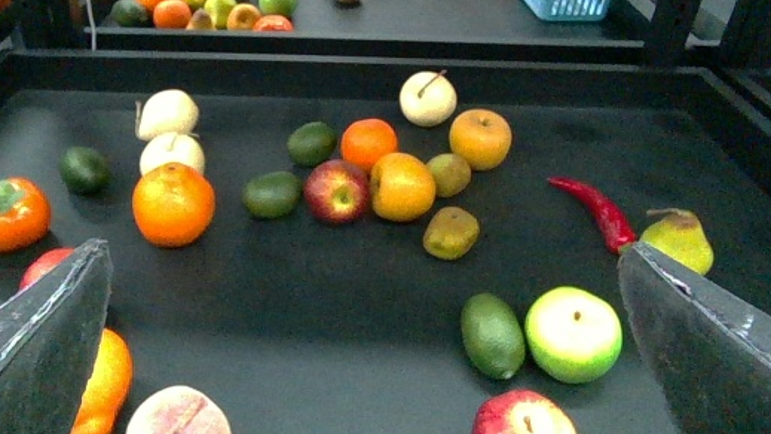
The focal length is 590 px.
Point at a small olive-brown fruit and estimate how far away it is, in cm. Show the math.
Position in the image: (449, 174)
Edges: (443, 153), (458, 193)
Apparent size = sqrt((458 - 443)^2 + (193 - 153)^2) = 43 px
Physical size: about 5.6 cm
Depth = focal length * physical size / apparent size = 590 * 5.6 / 43 = 76.8 cm
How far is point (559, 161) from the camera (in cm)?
86.4
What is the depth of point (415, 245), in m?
0.714
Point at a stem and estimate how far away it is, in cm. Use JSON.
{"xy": [434, 83], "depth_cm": 92.1}
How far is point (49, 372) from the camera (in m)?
0.080
